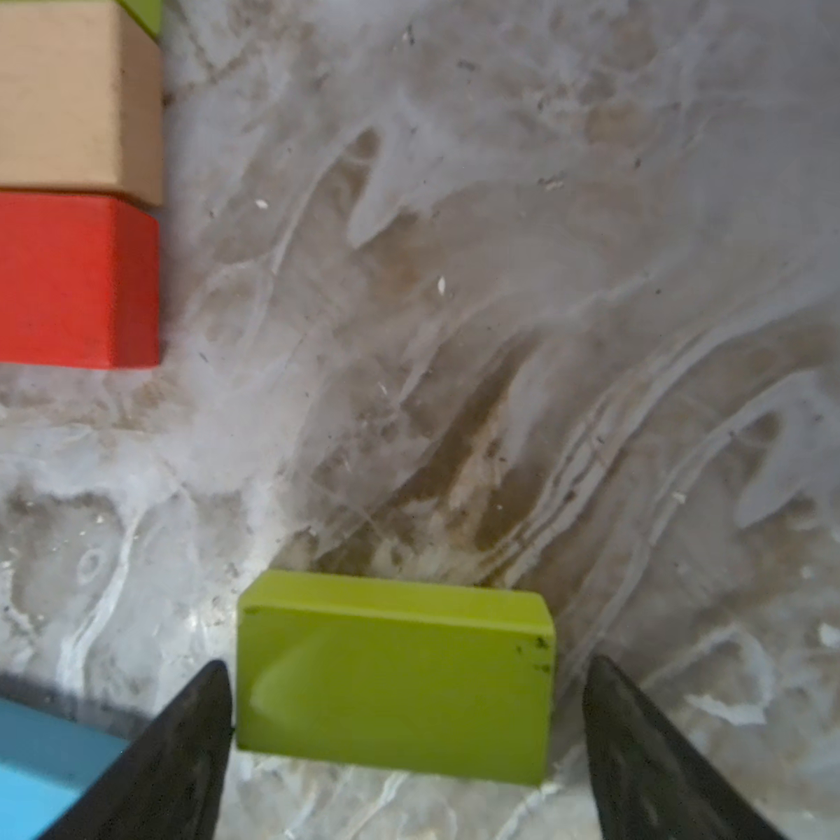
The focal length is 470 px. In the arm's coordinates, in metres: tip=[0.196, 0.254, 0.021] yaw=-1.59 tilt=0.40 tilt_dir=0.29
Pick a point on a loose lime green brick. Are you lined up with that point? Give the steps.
Loose lime green brick: pixel (395, 698)
Spot straight below the gripper: (413, 686)
Error right in the picture ≈ -0.003 m
Error up in the picture ≈ 0.002 m
Picture right, in the arm's axes = (cos(yaw), sin(yaw)) = (cos(-1.59), sin(-1.59)) = (-0.019, -1.000)
Picture up, in the arm's axes = (-sin(yaw), cos(yaw)) = (1.000, -0.019)
Move = error right × picture right + error up × picture up = -0.003 × (-0.019, -1.000) + 0.002 × (1.000, -0.019) = (0.002, 0.003) m
Target = tip + move = (0.196, 0.254) + (0.002, 0.003) = (0.198, 0.257) m
Distance to move = √(0.002² + 0.003²) = 0.004 m
Lined up (within 0.02 m)? 0.004 < 0.02, so yes
